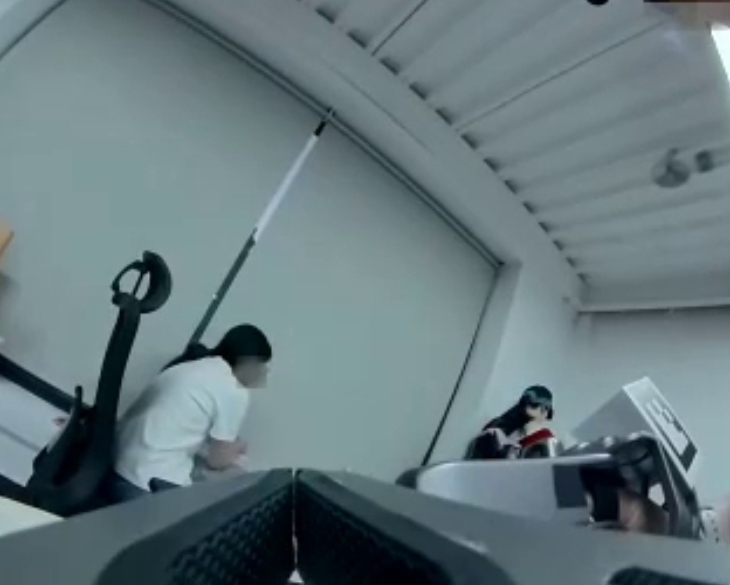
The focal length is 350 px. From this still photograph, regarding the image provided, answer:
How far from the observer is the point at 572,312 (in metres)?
2.936

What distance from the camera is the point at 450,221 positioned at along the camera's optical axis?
7.970 feet

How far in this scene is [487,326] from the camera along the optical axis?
8.177 ft

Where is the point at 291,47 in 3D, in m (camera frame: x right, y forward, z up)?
(-0.339, 1.630, 1.302)

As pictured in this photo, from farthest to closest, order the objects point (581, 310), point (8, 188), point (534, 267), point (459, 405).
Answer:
1. point (581, 310)
2. point (534, 267)
3. point (459, 405)
4. point (8, 188)

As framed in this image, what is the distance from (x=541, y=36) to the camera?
144.0cm

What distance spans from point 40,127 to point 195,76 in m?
0.827

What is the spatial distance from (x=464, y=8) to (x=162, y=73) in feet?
5.021

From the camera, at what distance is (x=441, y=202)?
93.11 inches

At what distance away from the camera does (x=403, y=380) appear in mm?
2117

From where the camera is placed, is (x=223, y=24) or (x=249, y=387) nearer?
(x=249, y=387)

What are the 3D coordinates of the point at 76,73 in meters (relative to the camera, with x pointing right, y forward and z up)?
(-1.357, 1.206, 1.117)

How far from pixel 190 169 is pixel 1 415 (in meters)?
1.359

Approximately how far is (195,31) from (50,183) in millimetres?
1166

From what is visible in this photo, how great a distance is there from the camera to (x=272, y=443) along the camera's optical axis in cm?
162.2

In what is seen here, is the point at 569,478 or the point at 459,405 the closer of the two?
the point at 569,478

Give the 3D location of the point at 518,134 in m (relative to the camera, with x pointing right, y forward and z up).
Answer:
(0.936, 2.006, 0.931)

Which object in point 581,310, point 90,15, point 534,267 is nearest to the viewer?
point 90,15

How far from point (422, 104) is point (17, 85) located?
7.247 ft

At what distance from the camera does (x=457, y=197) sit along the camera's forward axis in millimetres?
2278

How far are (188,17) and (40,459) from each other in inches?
87.01

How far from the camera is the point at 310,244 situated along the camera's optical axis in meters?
1.831
